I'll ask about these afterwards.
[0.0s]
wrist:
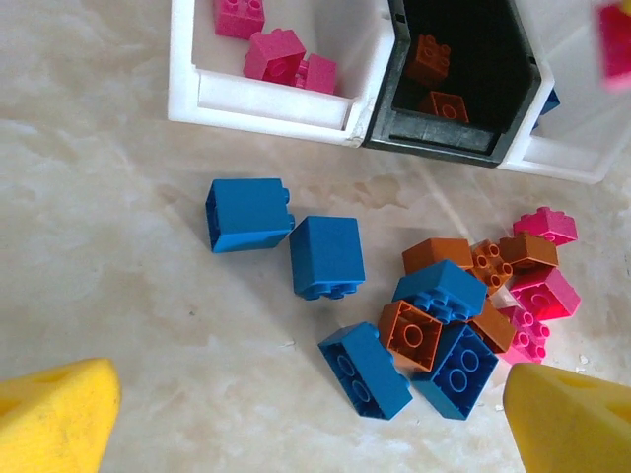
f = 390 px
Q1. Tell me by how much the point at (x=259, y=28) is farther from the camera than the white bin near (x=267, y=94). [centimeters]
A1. 5.1

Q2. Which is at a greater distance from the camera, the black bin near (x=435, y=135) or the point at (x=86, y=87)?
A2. black bin near (x=435, y=135)

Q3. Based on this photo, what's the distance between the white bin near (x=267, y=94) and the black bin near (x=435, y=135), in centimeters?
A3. 12.2

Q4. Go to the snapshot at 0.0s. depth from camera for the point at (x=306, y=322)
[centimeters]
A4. 23.0

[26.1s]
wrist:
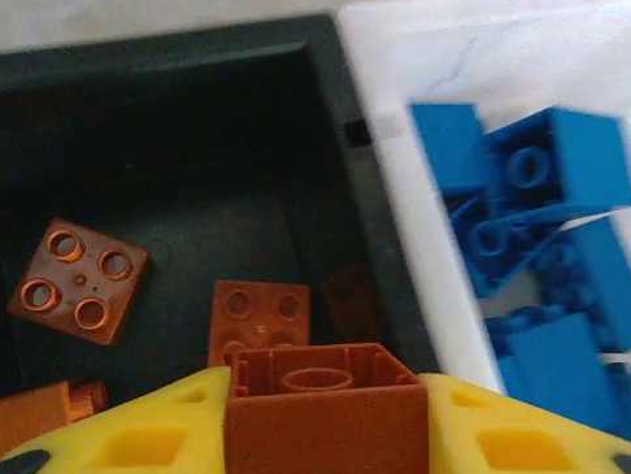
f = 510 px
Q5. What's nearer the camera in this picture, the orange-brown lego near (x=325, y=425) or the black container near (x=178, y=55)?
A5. orange-brown lego

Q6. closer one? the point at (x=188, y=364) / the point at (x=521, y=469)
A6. point at (x=521, y=469)

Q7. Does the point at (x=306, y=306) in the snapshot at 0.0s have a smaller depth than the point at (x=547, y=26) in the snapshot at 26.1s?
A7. No.

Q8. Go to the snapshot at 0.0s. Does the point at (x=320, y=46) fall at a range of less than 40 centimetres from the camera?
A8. Yes.

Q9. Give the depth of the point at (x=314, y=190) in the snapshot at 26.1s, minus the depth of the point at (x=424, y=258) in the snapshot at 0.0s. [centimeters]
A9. -10.3

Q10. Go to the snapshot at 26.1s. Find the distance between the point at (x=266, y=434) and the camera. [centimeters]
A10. 7.2

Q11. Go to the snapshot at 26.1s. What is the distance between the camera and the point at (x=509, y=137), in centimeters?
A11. 17.2

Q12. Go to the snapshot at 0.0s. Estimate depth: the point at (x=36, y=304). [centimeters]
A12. 18.3

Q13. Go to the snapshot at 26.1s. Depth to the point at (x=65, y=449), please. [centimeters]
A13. 6.6

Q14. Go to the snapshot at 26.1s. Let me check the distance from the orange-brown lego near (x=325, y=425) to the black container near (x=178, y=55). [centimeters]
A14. 9.0

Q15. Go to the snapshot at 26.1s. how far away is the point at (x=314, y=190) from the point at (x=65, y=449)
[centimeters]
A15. 9.6

